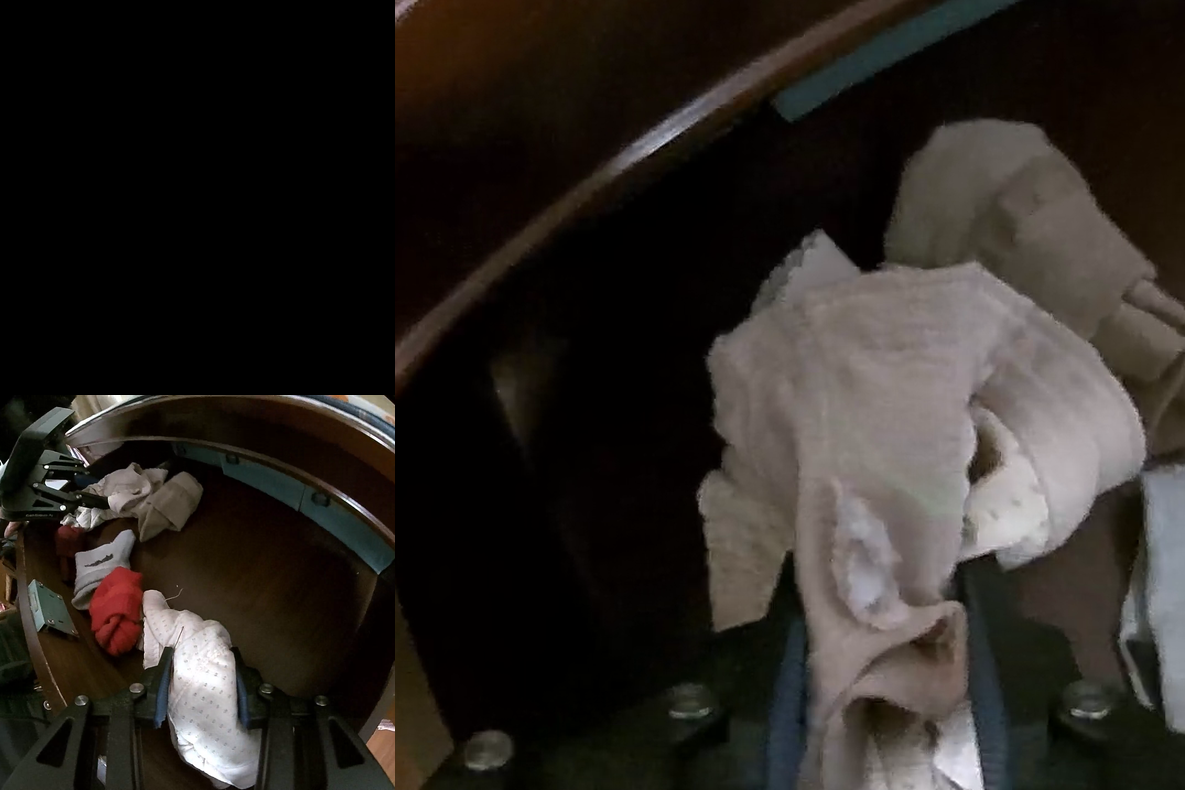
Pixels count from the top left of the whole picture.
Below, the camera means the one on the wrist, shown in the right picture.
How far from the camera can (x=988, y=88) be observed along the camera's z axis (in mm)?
192

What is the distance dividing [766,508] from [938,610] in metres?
0.038

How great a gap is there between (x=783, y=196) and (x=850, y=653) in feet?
0.467

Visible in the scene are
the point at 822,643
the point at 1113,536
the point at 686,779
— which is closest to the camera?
the point at 686,779

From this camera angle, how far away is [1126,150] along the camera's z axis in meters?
0.171

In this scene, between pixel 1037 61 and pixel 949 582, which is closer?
pixel 949 582

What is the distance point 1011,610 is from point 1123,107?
165mm

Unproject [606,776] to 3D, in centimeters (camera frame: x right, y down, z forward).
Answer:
(-2.2, 4.1, 6.4)

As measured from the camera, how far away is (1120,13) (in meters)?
0.191

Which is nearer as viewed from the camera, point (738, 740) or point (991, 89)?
point (738, 740)

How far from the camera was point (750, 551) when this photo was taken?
0.118 m

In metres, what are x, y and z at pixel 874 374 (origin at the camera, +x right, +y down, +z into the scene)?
(0.013, -0.003, 0.107)

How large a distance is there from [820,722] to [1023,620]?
0.104ft

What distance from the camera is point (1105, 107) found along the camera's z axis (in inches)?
7.03

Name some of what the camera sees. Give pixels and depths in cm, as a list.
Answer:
- beige ribbed underwear [910, 444]: 10.2 cm

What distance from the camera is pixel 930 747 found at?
90 mm

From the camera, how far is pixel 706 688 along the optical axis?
0.261ft

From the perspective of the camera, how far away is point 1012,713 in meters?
0.071
